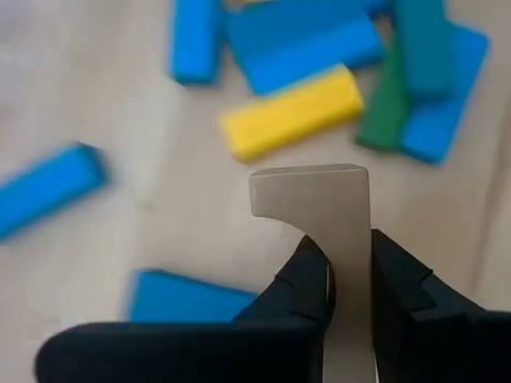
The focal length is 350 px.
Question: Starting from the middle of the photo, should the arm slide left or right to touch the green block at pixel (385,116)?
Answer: right

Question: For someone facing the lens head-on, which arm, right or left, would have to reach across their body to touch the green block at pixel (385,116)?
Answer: right

